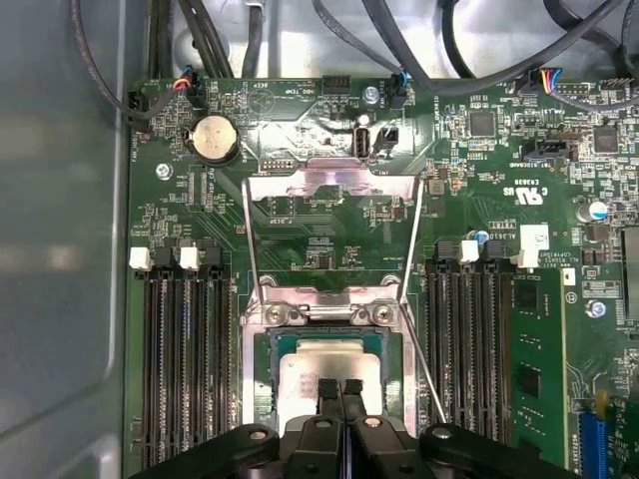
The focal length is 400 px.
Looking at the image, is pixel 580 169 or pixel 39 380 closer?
pixel 39 380

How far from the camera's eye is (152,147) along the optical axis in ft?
0.590

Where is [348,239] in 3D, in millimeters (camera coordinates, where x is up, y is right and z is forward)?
(2, 14, 178)

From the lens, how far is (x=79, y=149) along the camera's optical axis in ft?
0.477

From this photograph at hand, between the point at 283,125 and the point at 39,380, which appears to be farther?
the point at 283,125

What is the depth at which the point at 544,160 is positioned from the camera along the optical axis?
18.1 cm

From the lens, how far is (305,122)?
18.1cm

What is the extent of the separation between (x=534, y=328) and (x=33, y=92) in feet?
0.635

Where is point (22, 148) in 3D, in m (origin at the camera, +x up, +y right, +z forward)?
(0.028, -0.087, 0.116)

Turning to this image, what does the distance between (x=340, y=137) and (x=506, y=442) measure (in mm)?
152

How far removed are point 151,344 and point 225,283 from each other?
41mm

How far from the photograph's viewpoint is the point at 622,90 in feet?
0.605

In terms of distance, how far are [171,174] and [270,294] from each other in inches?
2.78

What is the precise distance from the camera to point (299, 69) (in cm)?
19.8

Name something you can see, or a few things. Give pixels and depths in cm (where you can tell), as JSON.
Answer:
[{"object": "pale silver cpu", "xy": [317, 364], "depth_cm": 16.4}, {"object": "thin wire locking lever", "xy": [430, 386]}, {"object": "cpu cover", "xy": [333, 183], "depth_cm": 17.9}]

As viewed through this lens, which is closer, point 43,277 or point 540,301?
point 43,277

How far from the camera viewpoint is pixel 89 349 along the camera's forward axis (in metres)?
0.152

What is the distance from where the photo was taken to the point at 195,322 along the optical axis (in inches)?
6.80
